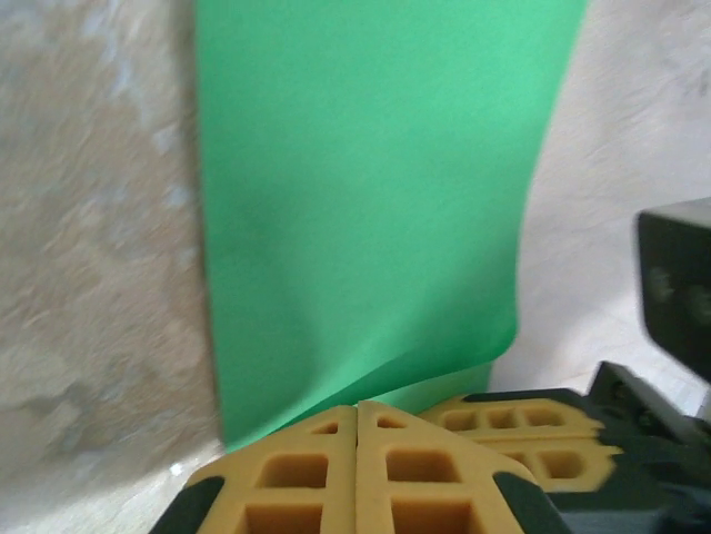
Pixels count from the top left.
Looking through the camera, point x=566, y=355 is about 196 mm away.
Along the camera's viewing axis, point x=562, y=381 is 205 mm out.
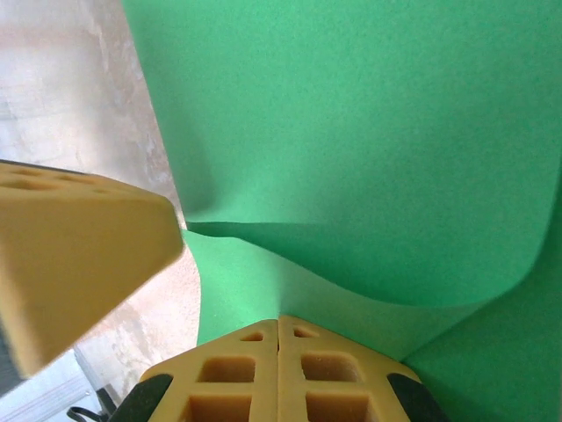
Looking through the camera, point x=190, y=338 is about 152 mm away.
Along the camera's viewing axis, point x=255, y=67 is 71 mm out.
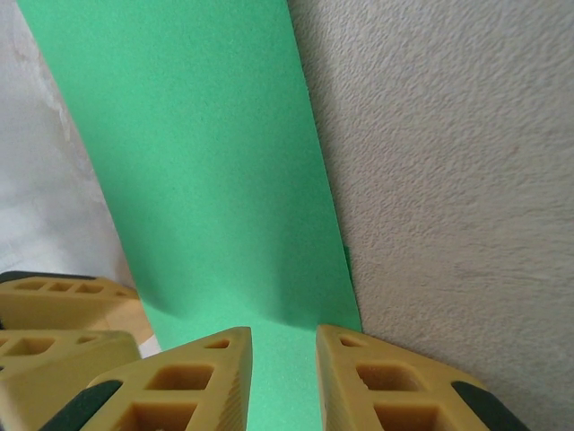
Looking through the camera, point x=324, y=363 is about 84 mm away.
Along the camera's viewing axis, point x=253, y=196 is 88 mm out.
